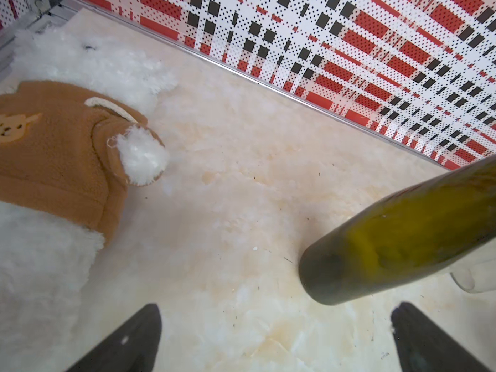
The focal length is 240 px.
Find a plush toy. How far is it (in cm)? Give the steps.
Pixel: (23, 146)
Edges: (52, 30), (52, 354)
Size in pixels = 354 − 30 = 324 px
Actual size ≈ 24.0 cm
Distance from the camera = focal length × actual size / size in pixels = 240 × 24.0 / 324 = 17.8 cm
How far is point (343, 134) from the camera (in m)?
0.532
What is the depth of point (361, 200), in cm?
44.5
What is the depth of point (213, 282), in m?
0.265
